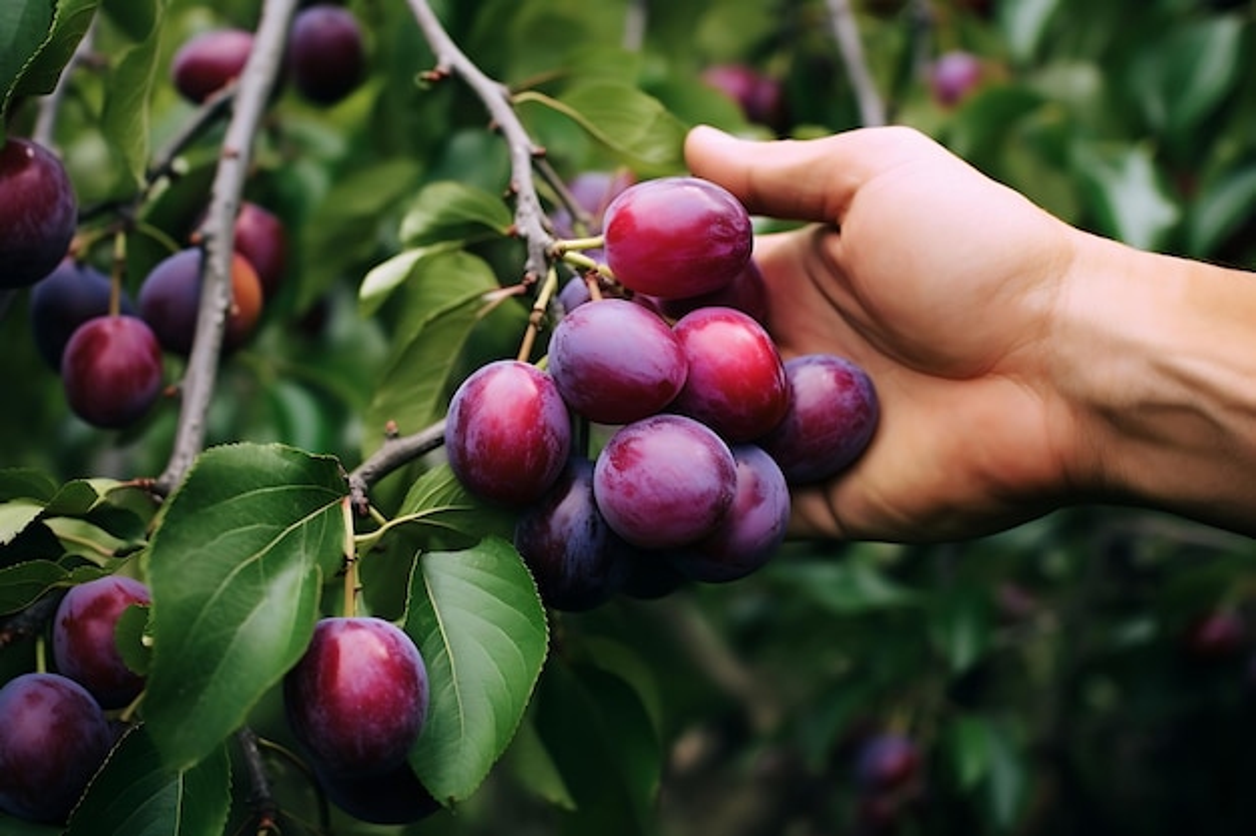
Tell me how wide the ripe purple plum at (358,696) is. (in metres)
Answer: about 0.039 m
Tell me how wide the green leaf at (237,586) is. (in metres)
Answer: about 0.043 m
Quick one: depth of the green leaf at (237,586) in metres?
Answer: about 0.461 m
Which is of larger size, the green leaf at (237,586) or the dark purple fruit at (570,544)?
Answer: the green leaf
